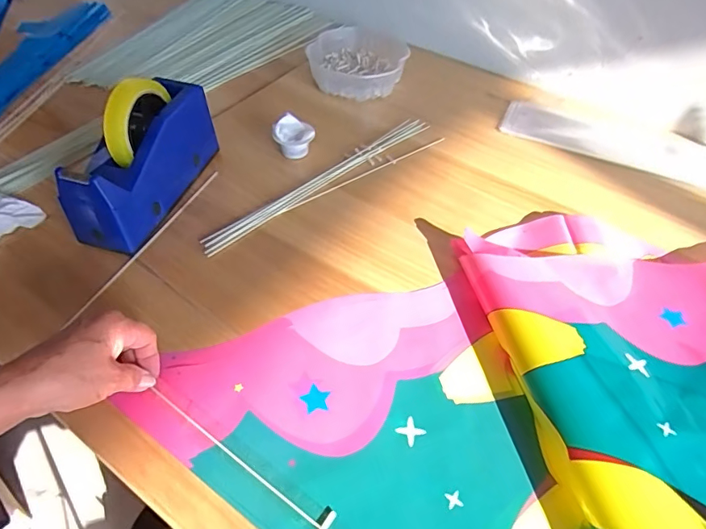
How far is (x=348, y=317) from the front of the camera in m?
0.454

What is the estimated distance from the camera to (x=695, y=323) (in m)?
0.448

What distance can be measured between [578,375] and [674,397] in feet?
0.263

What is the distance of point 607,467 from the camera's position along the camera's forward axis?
0.342m

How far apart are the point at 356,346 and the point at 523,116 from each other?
0.482 metres

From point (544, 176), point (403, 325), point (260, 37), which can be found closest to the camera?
point (403, 325)

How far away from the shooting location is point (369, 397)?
40.7 cm

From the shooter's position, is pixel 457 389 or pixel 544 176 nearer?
pixel 457 389

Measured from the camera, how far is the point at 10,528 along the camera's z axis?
30.49 inches

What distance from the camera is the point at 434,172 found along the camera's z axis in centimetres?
61.4

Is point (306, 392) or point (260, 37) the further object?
point (260, 37)

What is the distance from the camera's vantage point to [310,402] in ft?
1.321

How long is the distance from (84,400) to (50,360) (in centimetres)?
3.9

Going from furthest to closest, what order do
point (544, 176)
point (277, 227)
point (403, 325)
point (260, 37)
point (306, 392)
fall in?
point (260, 37) → point (544, 176) → point (277, 227) → point (403, 325) → point (306, 392)

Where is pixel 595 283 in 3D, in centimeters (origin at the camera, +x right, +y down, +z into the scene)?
(24.5, 1.9, 47.4)

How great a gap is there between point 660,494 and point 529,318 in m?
0.158

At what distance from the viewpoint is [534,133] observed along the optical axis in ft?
2.249

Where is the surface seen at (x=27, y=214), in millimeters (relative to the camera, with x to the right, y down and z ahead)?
(-374, -58, 539)

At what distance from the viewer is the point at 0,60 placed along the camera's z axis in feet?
2.670

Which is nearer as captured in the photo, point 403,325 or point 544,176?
point 403,325

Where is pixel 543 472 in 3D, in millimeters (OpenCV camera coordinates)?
(151, 166, 372)

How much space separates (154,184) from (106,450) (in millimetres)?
273
